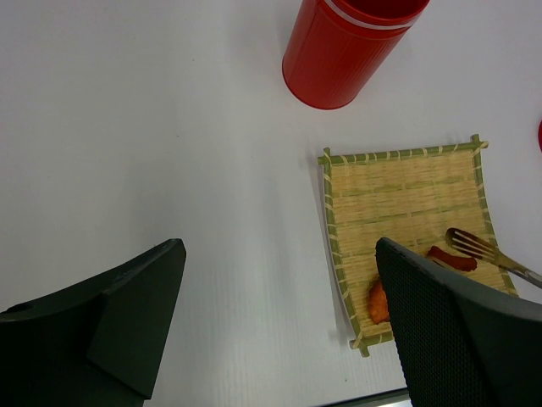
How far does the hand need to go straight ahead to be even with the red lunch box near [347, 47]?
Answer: For the fingertips to be even with the red lunch box near [347, 47], the arm must advance 0.221 meters.
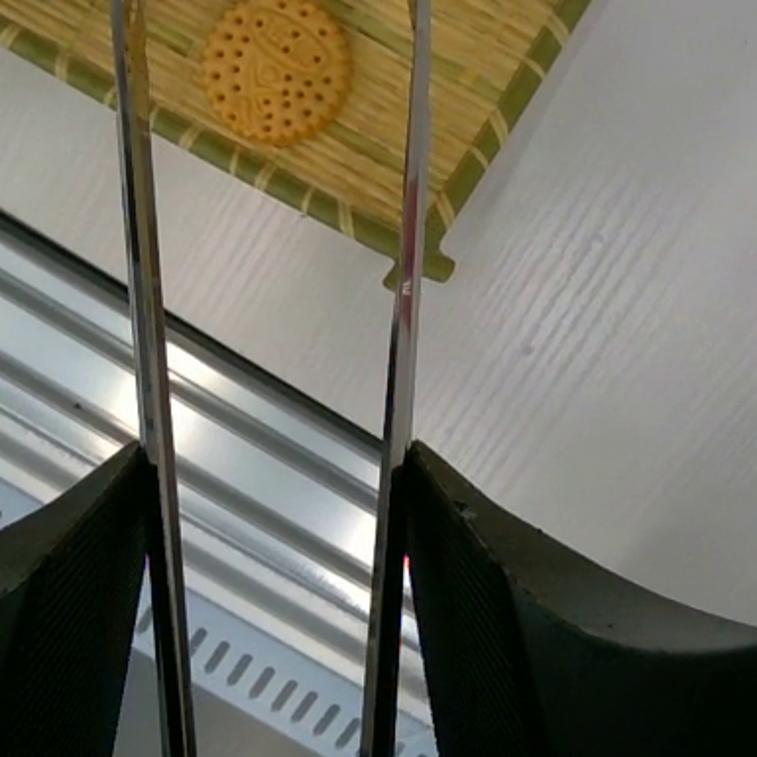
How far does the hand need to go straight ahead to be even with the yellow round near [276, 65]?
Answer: For the fingertips to be even with the yellow round near [276, 65], the arm must advance 0.148 meters.
